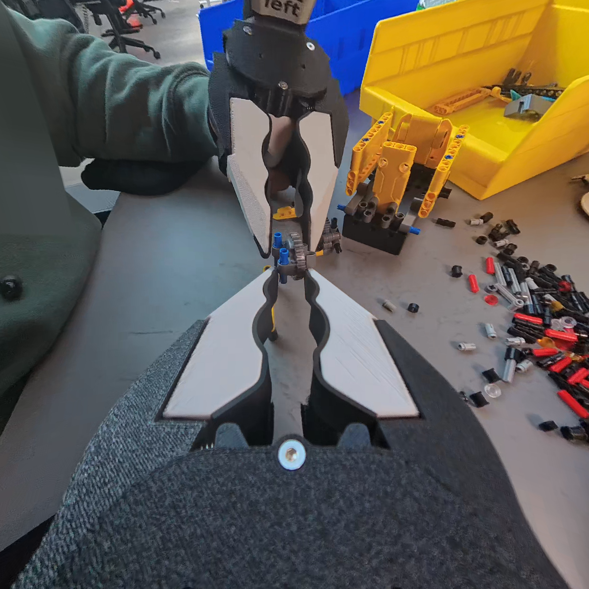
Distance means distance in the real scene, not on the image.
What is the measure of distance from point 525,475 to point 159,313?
0.875 ft

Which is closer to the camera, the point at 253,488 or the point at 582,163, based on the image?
the point at 253,488

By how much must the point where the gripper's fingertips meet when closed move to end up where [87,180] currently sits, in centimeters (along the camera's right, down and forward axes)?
(-26.5, -13.1, 16.3)

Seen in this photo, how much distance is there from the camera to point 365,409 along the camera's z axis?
0.064 metres

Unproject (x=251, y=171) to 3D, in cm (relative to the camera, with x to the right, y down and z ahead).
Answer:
(-2.7, -7.7, 15.4)

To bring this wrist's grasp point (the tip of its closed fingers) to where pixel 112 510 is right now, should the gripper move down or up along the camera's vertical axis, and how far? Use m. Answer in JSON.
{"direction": "down", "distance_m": 0.053}

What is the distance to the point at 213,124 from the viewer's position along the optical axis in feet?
0.523

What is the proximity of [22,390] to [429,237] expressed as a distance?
1.177 ft

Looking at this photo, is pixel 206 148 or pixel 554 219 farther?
pixel 206 148

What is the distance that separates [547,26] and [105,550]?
625mm

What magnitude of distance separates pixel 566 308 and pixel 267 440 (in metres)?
0.228

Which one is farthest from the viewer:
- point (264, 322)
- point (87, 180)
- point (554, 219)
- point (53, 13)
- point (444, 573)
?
point (53, 13)

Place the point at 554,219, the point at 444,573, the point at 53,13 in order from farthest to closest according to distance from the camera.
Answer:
1. the point at 53,13
2. the point at 554,219
3. the point at 444,573

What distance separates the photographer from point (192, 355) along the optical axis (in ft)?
0.260

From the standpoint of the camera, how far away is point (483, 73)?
359mm

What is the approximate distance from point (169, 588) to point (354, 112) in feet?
1.571

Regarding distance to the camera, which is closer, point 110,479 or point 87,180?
point 110,479

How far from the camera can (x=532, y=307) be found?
182mm

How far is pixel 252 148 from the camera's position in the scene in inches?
6.17

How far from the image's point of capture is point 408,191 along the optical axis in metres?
0.231

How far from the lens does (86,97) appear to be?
265 mm

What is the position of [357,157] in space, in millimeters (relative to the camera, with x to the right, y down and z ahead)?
(50, -107, 194)

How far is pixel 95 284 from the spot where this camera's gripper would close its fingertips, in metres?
0.205

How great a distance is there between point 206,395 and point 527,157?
0.308 metres

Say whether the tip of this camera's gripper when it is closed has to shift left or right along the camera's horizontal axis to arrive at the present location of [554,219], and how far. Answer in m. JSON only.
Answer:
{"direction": "right", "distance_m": 0.244}

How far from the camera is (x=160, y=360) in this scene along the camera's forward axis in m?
0.077

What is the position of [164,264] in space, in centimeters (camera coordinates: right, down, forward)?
(-12.6, -2.9, 24.1)
